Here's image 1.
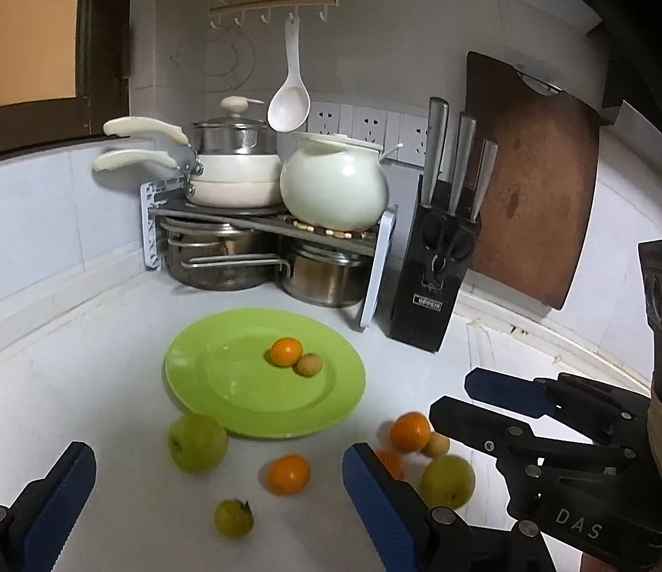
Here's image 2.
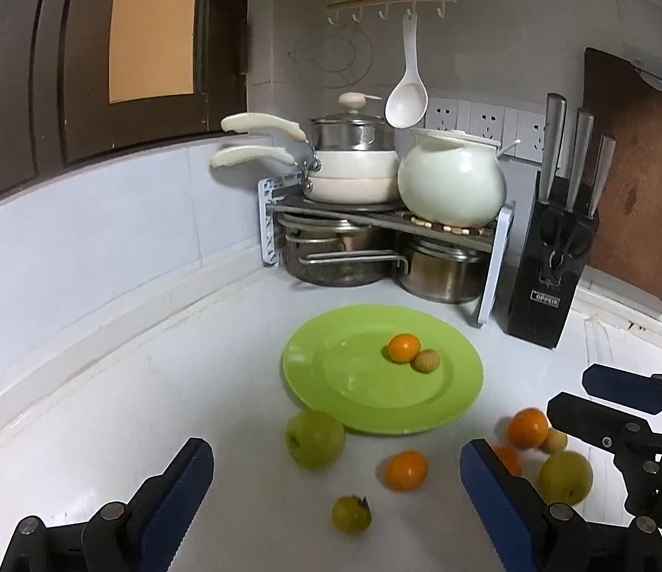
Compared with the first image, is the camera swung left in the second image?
Yes

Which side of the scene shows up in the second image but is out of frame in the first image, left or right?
Left

